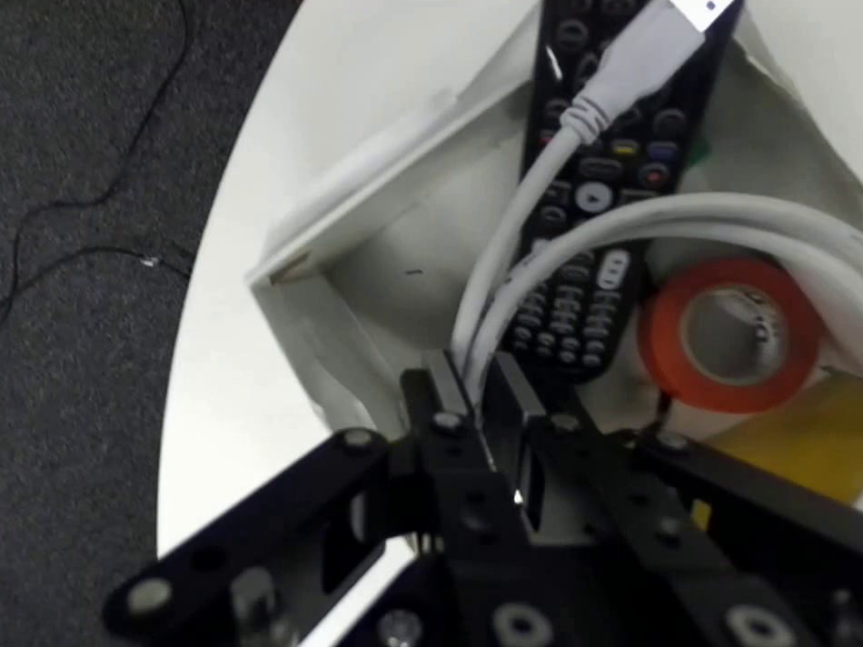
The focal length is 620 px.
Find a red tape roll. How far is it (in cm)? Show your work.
Pixel: (749, 275)
Edges: (730, 259), (730, 412)
Size in pixels = 412 - 259 = 153 px
Real size: about 6.5 cm
Depth = focal length * real size / size in pixels = 620 * 6.5 / 153 = 26.3 cm
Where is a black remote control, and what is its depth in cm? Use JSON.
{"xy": [624, 168], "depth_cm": 19.9}
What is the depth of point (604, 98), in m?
0.171
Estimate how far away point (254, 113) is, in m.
0.330
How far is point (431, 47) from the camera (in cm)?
30.2
